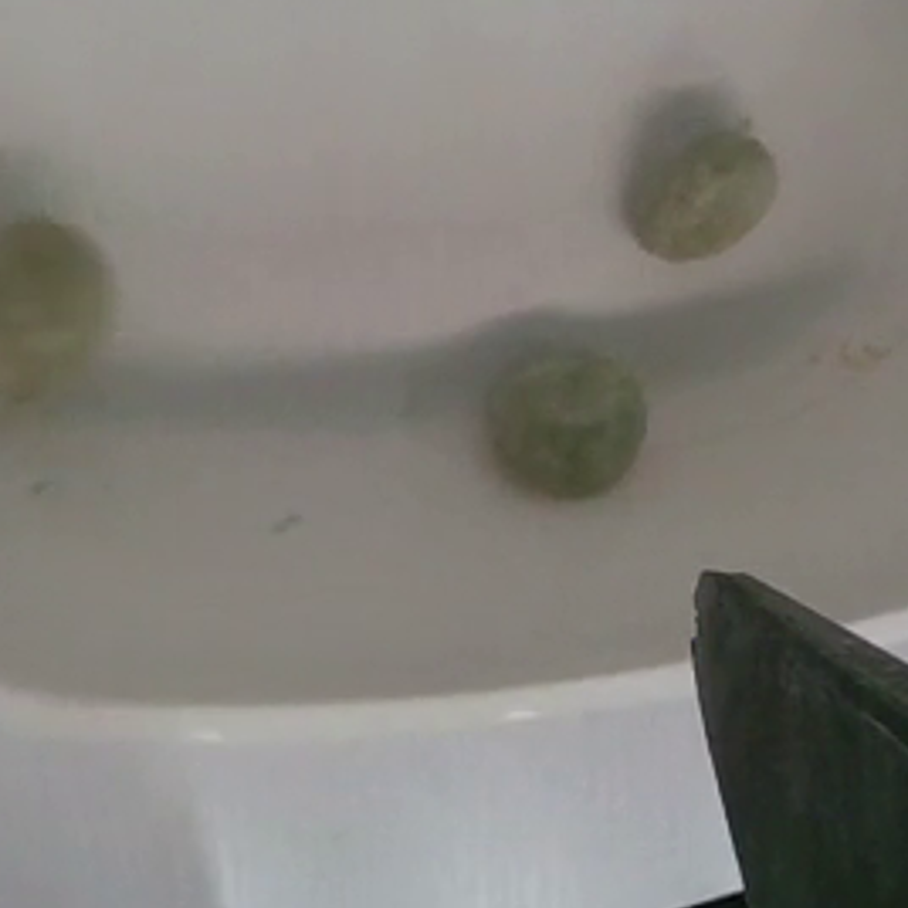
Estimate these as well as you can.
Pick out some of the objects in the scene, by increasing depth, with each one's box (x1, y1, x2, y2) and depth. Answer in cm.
- green round fruit: [630, 129, 779, 261], 27.8 cm
- green round fruit: [484, 349, 647, 501], 28.3 cm

